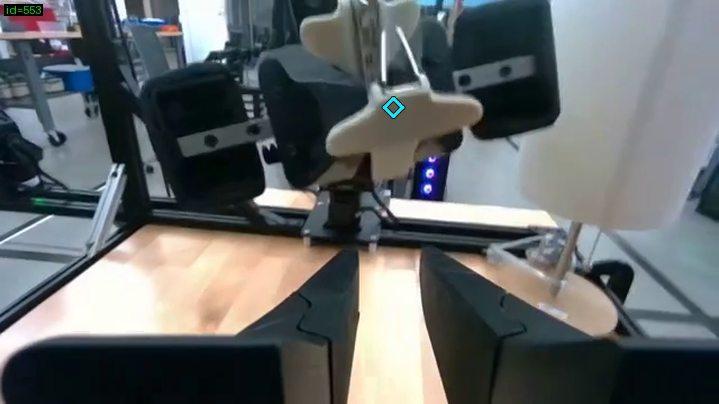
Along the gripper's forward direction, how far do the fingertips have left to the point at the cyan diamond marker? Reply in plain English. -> Counting only the direction the gripper points, the point at the cyan diamond marker is ahead of the jaw tips by 1.0 in.
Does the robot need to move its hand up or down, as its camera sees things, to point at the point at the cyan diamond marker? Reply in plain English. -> To face the point at the cyan diamond marker head-on, the arm should shift in its camera frame up.
